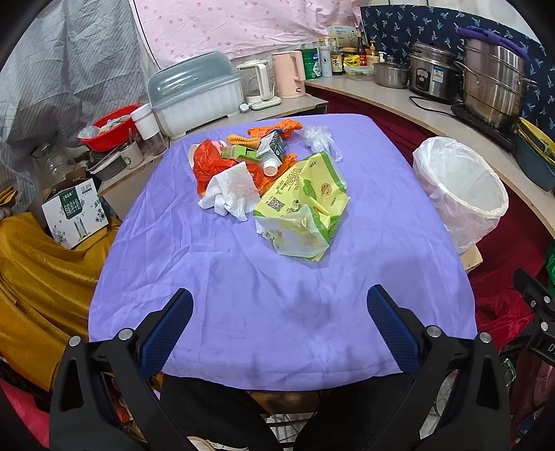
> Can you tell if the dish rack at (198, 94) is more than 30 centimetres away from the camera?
yes
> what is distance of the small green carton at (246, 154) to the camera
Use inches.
It's roughly 14.1 inches from the lens.
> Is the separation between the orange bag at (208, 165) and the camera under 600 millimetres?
yes
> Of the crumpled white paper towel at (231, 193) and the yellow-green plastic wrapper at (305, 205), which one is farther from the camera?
The crumpled white paper towel is farther.
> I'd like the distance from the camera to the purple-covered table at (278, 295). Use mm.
Estimated at 267 millimetres.
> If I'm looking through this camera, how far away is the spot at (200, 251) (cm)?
It's 33.0 centimetres away.
